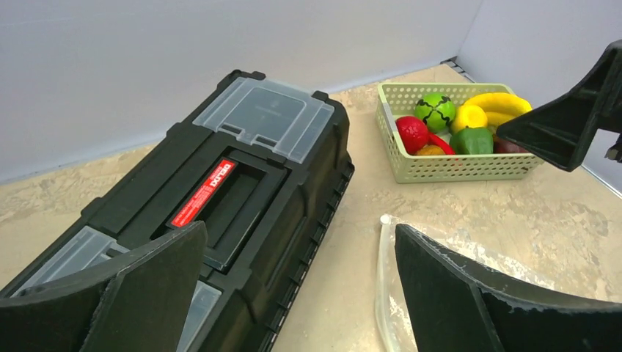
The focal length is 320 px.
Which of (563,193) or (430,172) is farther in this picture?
(563,193)

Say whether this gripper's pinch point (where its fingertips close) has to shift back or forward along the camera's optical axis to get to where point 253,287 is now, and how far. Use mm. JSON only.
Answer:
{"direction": "forward", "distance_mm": 123}

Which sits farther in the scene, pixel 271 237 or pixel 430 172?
pixel 430 172

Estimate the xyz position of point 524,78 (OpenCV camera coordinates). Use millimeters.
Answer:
(512, -241, 765)

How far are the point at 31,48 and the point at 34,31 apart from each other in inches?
0.97

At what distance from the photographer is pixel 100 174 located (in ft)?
1.84

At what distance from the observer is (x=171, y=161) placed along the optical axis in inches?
12.89

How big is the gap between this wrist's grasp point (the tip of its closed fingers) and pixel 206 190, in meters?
0.19

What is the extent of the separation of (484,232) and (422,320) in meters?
0.50

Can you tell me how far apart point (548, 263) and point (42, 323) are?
63.7 centimetres

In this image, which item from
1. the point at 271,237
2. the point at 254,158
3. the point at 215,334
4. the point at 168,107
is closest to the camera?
the point at 215,334

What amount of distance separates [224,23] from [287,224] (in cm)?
39.9

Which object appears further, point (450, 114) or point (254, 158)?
point (450, 114)

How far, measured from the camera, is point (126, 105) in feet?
1.83

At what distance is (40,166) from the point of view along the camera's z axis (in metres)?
0.56

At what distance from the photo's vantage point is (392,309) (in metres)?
0.45

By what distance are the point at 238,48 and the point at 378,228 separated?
1.348 feet

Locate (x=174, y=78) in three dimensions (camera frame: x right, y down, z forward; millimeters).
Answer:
(-252, -178, 566)

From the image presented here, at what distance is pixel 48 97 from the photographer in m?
0.49

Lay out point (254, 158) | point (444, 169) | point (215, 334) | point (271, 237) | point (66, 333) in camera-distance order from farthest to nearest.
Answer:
1. point (444, 169)
2. point (254, 158)
3. point (271, 237)
4. point (215, 334)
5. point (66, 333)

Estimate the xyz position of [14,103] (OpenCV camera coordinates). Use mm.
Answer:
(-458, -112, 477)

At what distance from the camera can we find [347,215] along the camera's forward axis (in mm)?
545

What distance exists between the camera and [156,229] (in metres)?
0.28

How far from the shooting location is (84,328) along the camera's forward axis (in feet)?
0.23

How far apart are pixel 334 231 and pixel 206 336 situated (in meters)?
0.32

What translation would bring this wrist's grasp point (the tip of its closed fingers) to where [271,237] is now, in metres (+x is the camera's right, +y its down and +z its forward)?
(-0.033, 0.031, 0.144)

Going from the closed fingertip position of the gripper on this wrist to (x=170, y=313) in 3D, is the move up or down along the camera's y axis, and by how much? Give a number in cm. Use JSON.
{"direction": "down", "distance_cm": 2.4}
